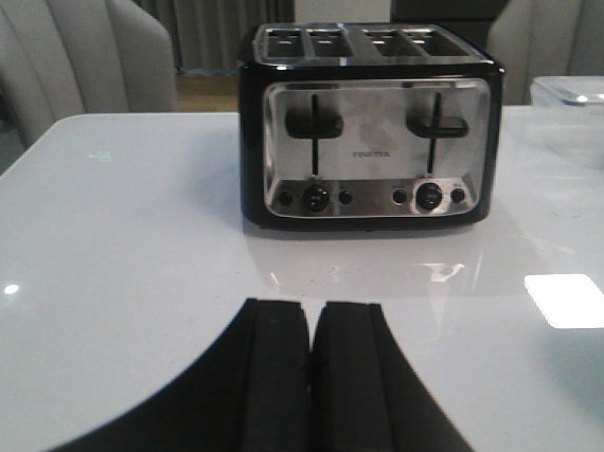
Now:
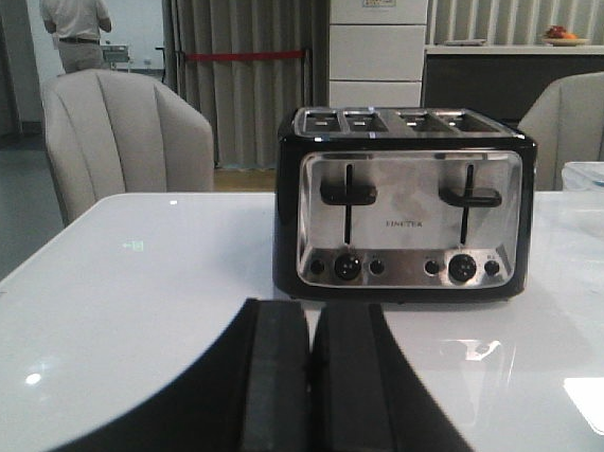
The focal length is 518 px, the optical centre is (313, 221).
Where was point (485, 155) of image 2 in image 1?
[453, 83]
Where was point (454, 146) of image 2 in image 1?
[421, 74]
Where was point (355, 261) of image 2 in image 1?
[323, 193]
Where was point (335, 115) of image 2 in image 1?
[298, 34]
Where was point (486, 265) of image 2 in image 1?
[452, 193]
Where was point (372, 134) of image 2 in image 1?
[337, 61]
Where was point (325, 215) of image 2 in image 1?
[292, 147]
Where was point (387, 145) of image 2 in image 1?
[353, 74]
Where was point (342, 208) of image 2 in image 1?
[309, 140]
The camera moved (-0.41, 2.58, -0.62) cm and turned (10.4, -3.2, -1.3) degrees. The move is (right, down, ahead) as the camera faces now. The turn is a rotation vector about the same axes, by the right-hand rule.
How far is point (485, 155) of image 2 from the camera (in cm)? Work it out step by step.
Same point in image 1: (453, 83)
Lens distortion: small
Corrected for the turn = (453, 83) rotated by (-10.4, 3.2, 1.3) degrees = (482, 182)
Shift in y = 182 - 155 = 27 px
Pixels from centre = 182 - 221 = -39 px
Depth = (focal length * move down - pixels from centre * move ahead) / shift = (518 * 2.58 - (-39) * (-0.62)) / 27 = (1336.44 - 24.18) / 27 = 1312.26 / 27 = 48.6 cm
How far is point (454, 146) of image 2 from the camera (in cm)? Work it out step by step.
Same point in image 1: (421, 74)
Lens distortion: small
Corrected for the turn = (421, 74) rotated by (-10.4, 3.2, 1.3) degrees = (450, 173)
Shift in y = 173 - 146 = 27 px
Pixels from centre = 173 - 221 = -48 px
Depth = (focal length * move down - pixels from centre * move ahead) / shift = (518 * 2.58 - (-48) * (-0.62)) / 27 = (1336.44 - 29.76) / 27 = 1306.68 / 27 = 48.4 cm
